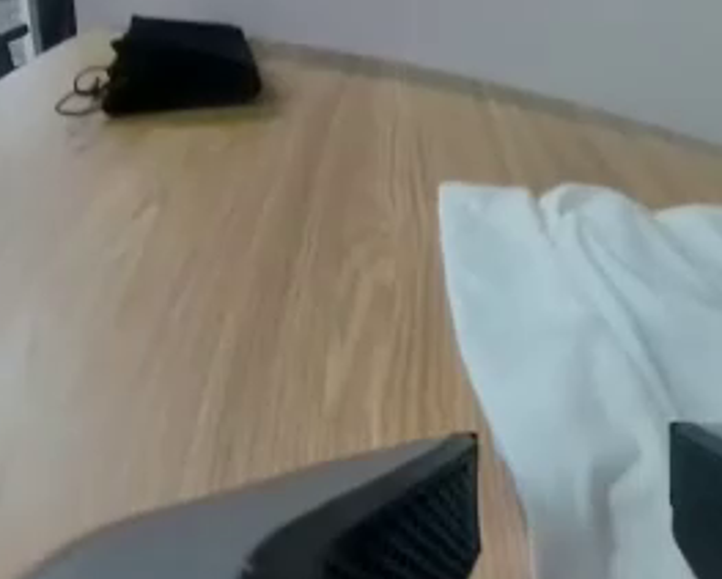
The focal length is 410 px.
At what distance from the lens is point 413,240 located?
0.240m

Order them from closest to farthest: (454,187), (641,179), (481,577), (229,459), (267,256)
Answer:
(481,577), (229,459), (267,256), (454,187), (641,179)

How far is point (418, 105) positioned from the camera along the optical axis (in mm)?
375

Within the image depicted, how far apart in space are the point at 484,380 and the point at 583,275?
3.25 inches

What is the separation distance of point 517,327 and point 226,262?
144 mm

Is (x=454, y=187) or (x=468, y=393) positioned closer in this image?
(x=468, y=393)

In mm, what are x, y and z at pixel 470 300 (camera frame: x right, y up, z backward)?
(51, -6, -198)

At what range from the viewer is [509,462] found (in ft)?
0.484

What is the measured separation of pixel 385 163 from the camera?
296 mm

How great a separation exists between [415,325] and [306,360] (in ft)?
0.167

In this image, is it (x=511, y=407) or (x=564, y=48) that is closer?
(x=511, y=407)

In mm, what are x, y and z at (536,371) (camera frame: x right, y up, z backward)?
(71, -37, -166)

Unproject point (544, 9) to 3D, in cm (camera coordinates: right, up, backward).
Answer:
(18.0, 32.0, -37.5)

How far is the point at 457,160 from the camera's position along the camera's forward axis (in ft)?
1.015

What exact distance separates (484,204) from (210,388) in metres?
0.175

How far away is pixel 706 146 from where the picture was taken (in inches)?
16.75

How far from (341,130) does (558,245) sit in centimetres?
19.5

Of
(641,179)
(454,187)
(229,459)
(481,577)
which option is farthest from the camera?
(641,179)

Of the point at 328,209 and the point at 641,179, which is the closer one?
the point at 328,209

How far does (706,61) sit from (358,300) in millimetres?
556

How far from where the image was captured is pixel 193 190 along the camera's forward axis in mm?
257

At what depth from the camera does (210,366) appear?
18.1cm

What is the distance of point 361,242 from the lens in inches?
9.27
